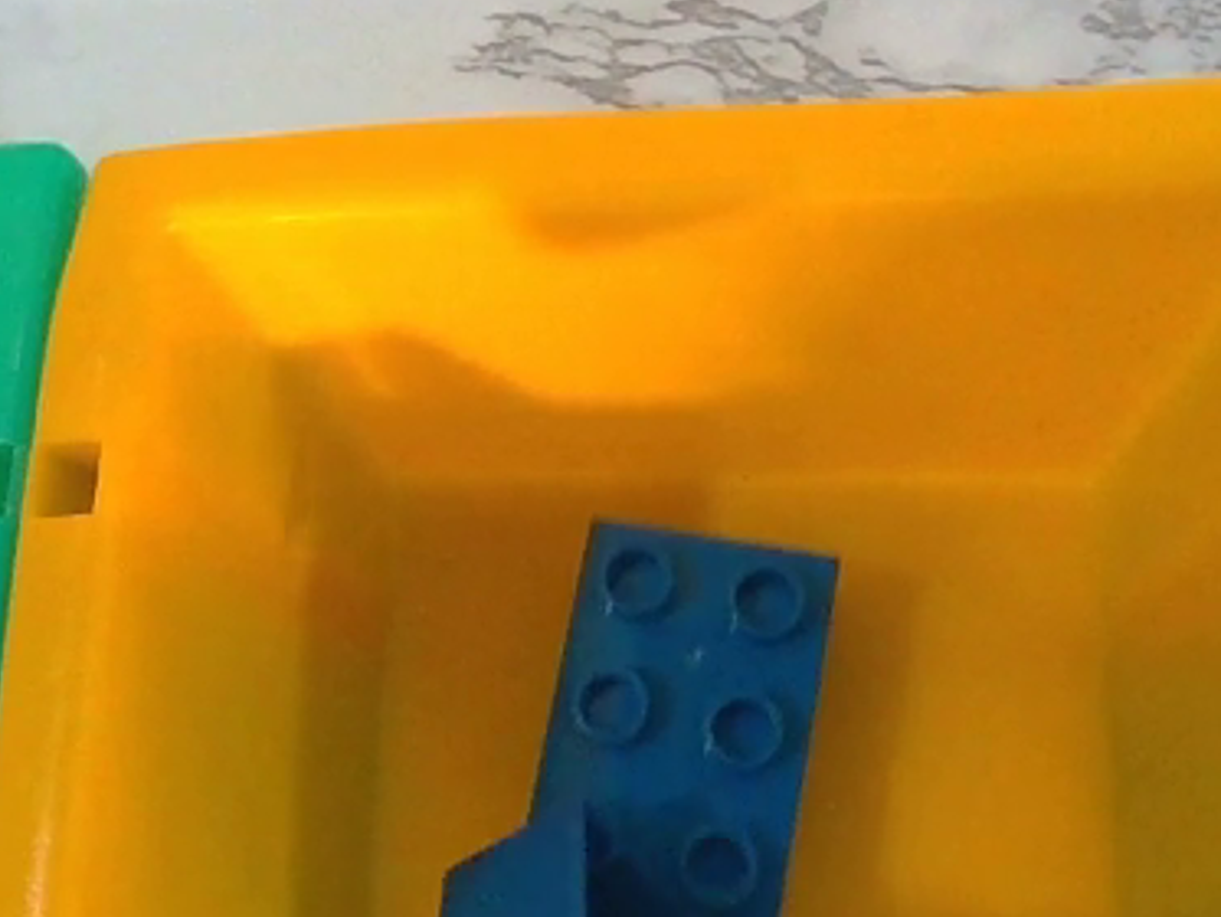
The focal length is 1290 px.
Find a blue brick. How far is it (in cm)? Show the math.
Location: (689, 682)
Edges: (556, 707), (807, 751)
Span in the image = √((807 − 556)² + (751 − 707)²) = 255 px
Physical span ≈ 3.0 cm
Depth = focal length × physical span ÷ span in the image = 1290 × 3.0 ÷ 255 = 15.2 cm
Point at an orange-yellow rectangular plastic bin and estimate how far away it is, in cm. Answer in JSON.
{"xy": [1111, 371], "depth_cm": 13.6}
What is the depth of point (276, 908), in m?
0.14
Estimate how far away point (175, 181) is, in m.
0.12
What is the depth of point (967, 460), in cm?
16.8
